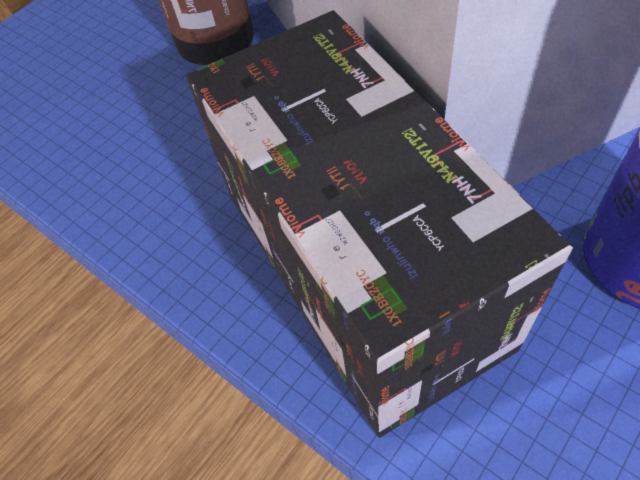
[INFO] farther from lens, the spot at 462,76 or the spot at 62,449: the spot at 62,449
[INFO] closer to camera (the spot at 463,15 vs the spot at 251,187): the spot at 463,15
[INFO] the spot at 495,73 ↔ the box @ 376,216 distance: 2.8 inches
[INFO] the box @ 376,216 z distance from camera: 6.5 inches
[INFO] the spot at 495,73 depth value: 7.6 inches
[INFO] lens-to-spot at 271,431 distance: 42.8 inches
[INFO] depth at the spot at 326,29: 8.4 inches
